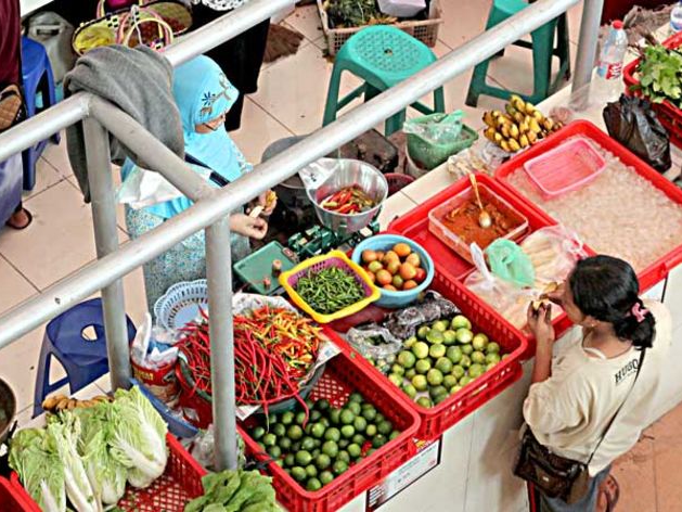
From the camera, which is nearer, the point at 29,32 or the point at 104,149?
the point at 104,149

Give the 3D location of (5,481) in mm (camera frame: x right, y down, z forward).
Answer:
(-1004, 674, 4133)

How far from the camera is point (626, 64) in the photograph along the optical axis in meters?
5.99

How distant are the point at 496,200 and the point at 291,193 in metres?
0.82

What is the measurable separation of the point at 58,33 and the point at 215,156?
2435 mm

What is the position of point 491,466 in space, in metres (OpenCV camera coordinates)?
(0.56, 0.78, 5.06)

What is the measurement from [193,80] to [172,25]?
2128 mm

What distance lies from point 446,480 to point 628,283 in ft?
3.44

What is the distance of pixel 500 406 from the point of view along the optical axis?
484cm

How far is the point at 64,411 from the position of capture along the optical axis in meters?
4.22

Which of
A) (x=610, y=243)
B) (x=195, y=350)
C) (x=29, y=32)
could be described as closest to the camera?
(x=195, y=350)

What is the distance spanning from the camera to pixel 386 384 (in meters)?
4.60

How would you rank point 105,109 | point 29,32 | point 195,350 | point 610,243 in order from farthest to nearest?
point 29,32 → point 610,243 → point 195,350 → point 105,109

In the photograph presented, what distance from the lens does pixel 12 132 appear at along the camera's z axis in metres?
3.50

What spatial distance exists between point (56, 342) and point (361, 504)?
1.41 metres

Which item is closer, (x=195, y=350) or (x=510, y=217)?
(x=195, y=350)

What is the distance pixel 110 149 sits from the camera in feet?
12.6

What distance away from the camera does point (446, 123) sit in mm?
5873

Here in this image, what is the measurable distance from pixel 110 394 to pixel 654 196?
2.27m

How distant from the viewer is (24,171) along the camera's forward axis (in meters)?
6.95

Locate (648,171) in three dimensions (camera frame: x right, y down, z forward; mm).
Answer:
(1228, -335, 5462)

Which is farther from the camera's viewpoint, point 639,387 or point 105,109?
point 639,387

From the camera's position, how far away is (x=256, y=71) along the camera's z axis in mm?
7422
